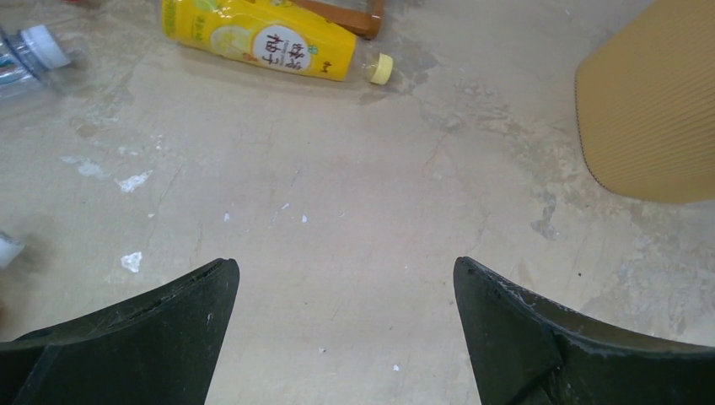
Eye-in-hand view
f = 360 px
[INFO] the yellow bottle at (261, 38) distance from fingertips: 26.2cm
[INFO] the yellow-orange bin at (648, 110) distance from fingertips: 38.6cm
